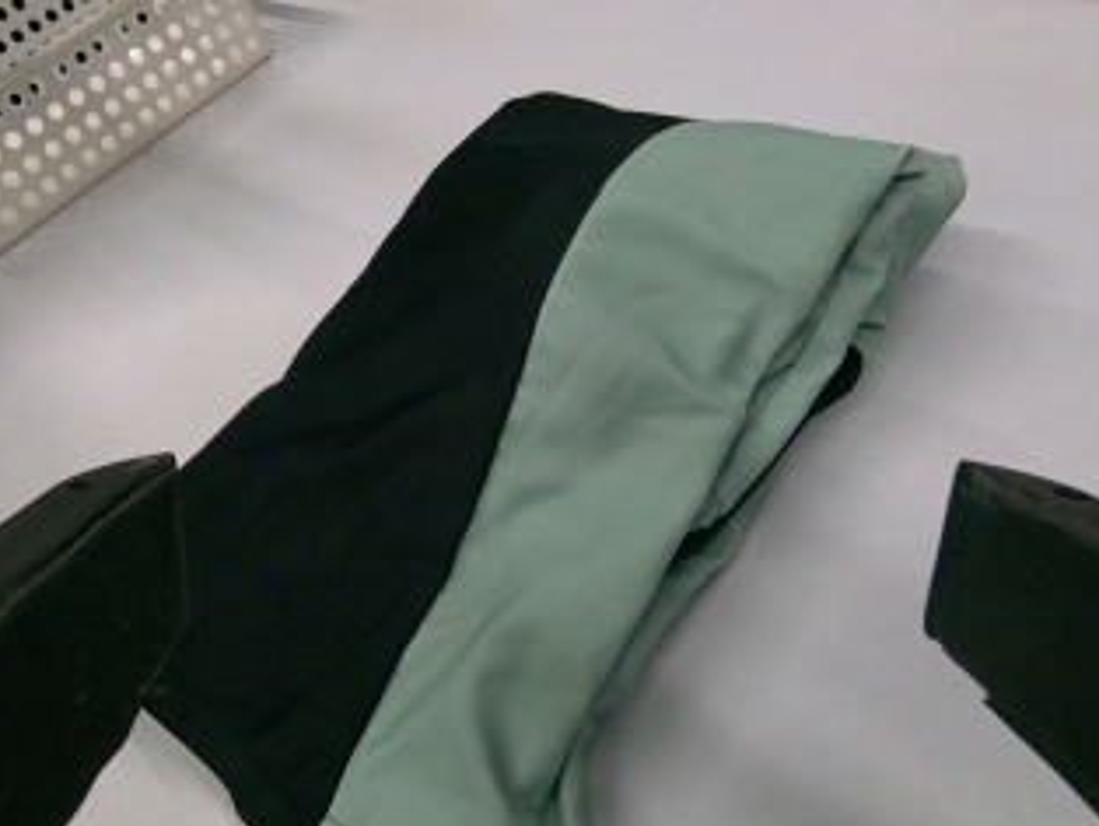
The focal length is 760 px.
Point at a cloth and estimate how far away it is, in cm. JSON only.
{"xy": [470, 502], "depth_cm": 19.6}
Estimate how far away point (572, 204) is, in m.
0.21
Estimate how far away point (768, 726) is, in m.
0.18
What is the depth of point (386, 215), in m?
0.35
